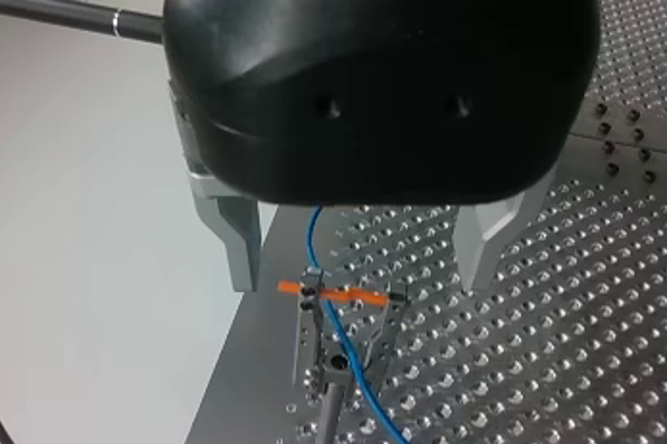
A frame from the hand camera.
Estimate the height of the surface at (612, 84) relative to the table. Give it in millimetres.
0 millimetres
